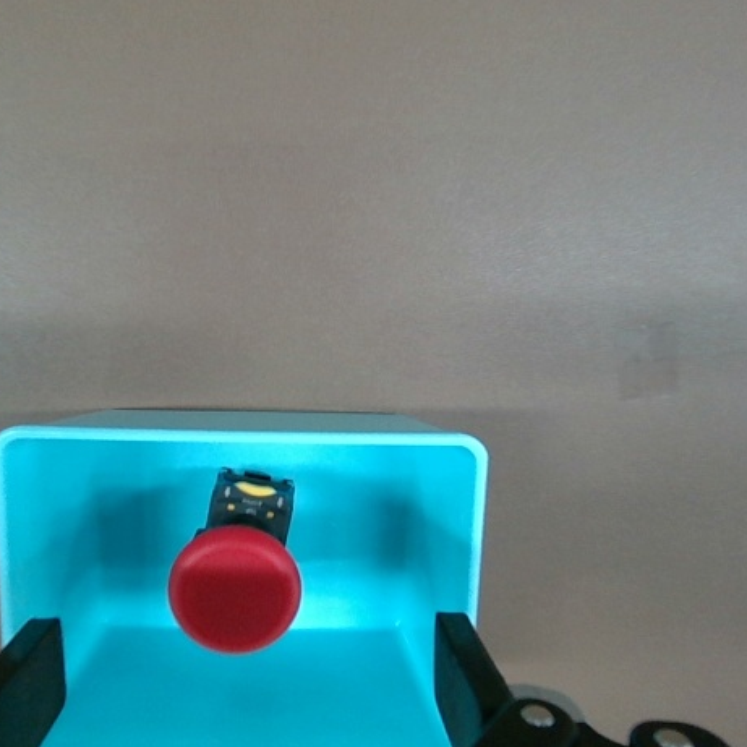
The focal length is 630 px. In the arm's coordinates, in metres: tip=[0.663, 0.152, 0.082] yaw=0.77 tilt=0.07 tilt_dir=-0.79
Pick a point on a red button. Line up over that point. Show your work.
Red button: pixel (234, 587)
Spot straight below the gripper: (255, 608)
Offset right in the picture: about -0.006 m
Offset up in the picture: about 0.006 m
Picture right, in the arm's axes = (cos(yaw), sin(yaw)) = (cos(0.77), sin(0.77)) = (0.718, 0.696)
Picture up, in the arm's axes = (-sin(yaw), cos(yaw)) = (-0.696, 0.718)
Move = offset right * picture right + offset up * picture up = -0.006 * (0.718, 0.696) + 0.006 * (-0.696, 0.718) = (-0.008, 0.000) m
Goal = tip + move = (0.663, 0.152) + (-0.008, 0.000) = (0.655, 0.152) m
Length of the move = sqrt((-0.008)^2 + 0.000^2) = 0.008 m
Lined up before the move (within 0.02 m)? 0.008 < 0.02, so yes
